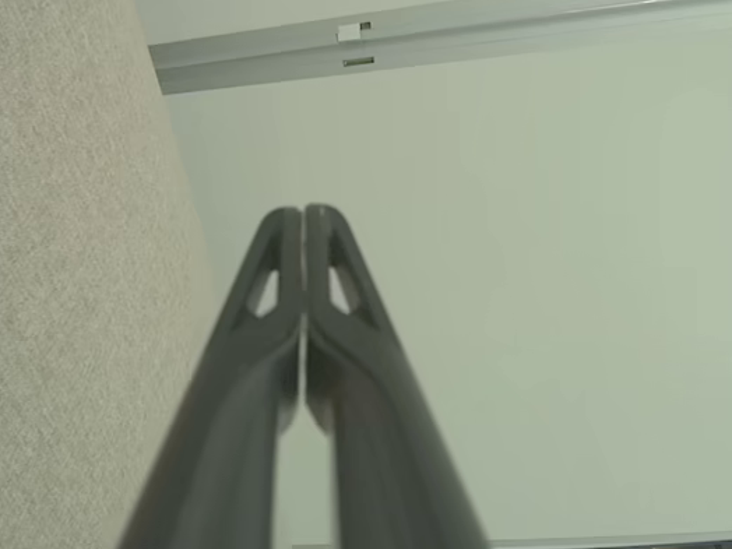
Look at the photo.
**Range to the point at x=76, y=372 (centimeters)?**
27.9 centimeters or so.

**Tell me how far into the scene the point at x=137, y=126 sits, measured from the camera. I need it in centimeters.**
The camera is 36.0 centimeters from the point at x=137, y=126.

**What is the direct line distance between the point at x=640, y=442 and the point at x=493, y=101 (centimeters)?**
Looks like 61.7 centimeters.

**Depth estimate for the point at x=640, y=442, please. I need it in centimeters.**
Depth: 110.9 centimeters.

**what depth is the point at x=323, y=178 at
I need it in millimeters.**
The point at x=323, y=178 sits about 837 millimeters away.

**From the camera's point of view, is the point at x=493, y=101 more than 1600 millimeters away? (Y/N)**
N

